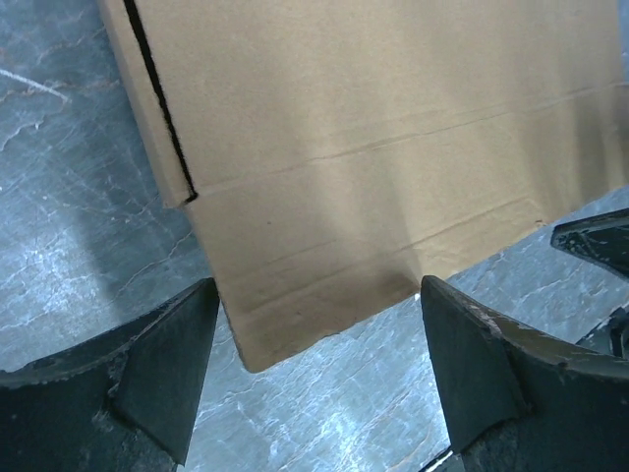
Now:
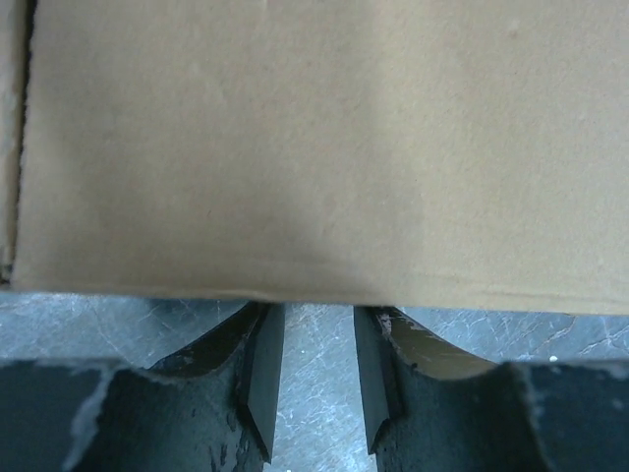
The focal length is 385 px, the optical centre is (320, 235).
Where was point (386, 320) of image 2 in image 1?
on the gripper
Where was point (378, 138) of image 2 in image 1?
out of view
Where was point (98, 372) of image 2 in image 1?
on the gripper
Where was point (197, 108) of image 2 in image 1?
out of view
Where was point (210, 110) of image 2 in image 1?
out of view
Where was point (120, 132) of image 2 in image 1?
out of view
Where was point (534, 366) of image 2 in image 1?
on the gripper
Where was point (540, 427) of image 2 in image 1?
on the gripper
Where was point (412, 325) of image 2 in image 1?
on the gripper
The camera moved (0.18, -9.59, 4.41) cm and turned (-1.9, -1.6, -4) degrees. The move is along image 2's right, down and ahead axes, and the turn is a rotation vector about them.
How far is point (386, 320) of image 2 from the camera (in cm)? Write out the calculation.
In image 1: it moves with the camera, so can't triangulate
Depth ≈ 9.8 cm
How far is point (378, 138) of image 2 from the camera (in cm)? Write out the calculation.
In image 1: out of view, so can't triangulate
Depth ≈ 9.8 cm
